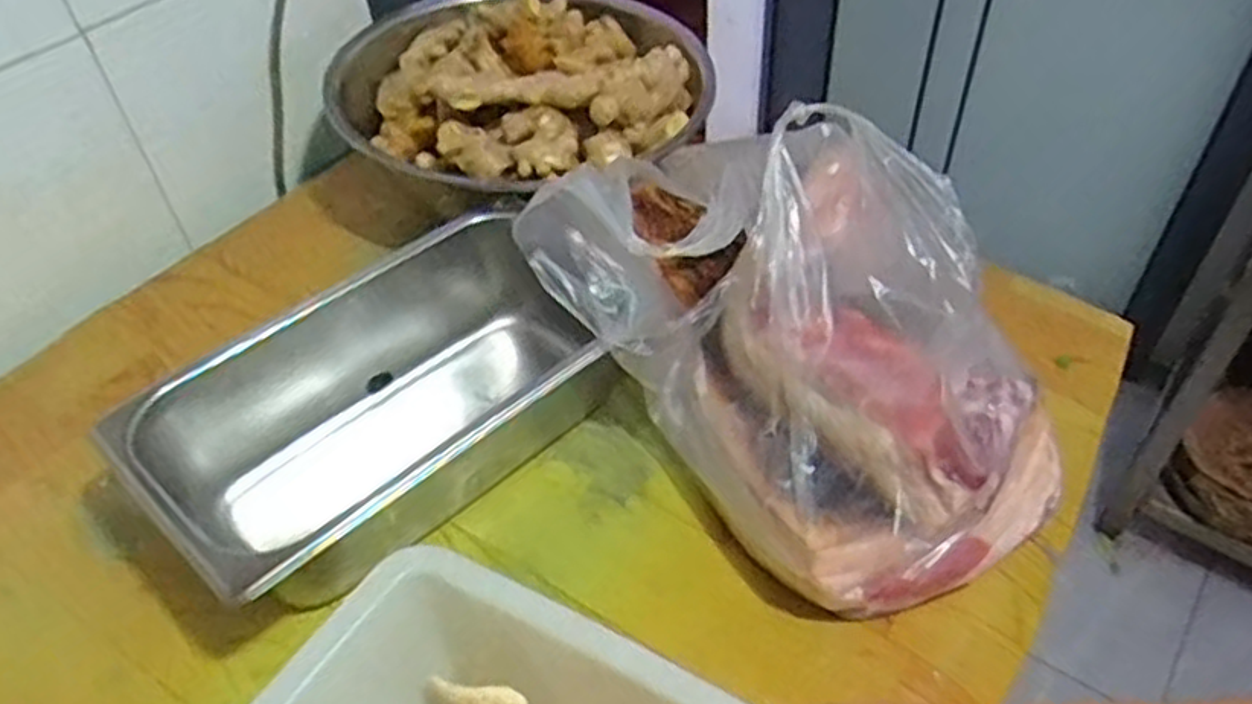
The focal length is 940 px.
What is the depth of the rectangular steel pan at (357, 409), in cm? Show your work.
Endpoints: (168, 541), (546, 289)
Physical size ≈ 31.1 cm
Size in the image = sqrt((546 - 168)^2 + (541 - 289)^2) = 454 px
Distance = focal length * physical size / size in the image = 940 * 31.1 / 454 = 64.4 cm
